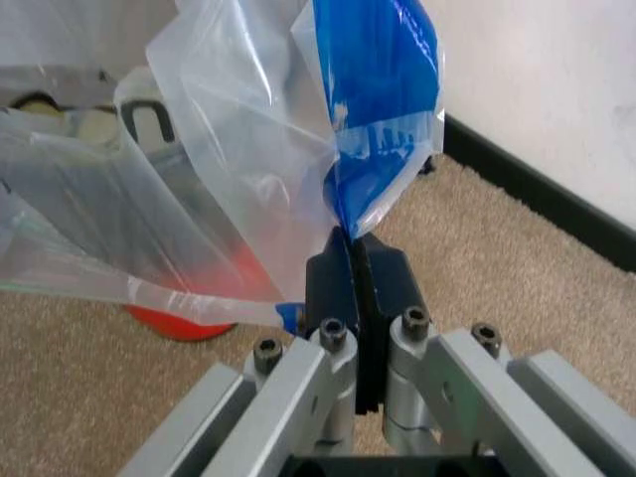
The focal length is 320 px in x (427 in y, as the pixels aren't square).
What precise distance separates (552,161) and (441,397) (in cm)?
51.5

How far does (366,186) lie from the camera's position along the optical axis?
13.0cm

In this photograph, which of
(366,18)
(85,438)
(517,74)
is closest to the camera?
(366,18)

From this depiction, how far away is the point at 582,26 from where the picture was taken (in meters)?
0.36

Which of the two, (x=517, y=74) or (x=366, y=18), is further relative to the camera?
(x=517, y=74)

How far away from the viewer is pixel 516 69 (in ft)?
1.38

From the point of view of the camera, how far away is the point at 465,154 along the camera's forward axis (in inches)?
20.43

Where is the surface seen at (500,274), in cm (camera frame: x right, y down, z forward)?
(27.2, 3.8, 47.0)

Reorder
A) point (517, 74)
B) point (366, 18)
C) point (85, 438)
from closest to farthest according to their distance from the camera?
point (366, 18) → point (85, 438) → point (517, 74)

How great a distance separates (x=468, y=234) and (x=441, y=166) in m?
0.10

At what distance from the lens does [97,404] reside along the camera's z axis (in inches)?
12.80

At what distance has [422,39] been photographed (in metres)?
0.12

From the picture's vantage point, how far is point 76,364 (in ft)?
1.10

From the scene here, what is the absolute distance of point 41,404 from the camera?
31.7 centimetres

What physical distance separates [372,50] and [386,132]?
0.078ft

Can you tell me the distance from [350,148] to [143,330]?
1.056ft

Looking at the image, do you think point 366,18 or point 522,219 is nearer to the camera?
point 366,18

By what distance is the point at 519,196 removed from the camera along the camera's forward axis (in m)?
0.52

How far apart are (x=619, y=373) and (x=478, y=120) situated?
12.68 inches

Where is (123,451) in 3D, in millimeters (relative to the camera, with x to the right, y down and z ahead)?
(-184, 154, 313)

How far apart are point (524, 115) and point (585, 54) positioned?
0.08 m

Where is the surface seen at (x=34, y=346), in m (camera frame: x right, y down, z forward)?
(-0.289, 0.083, 0.335)
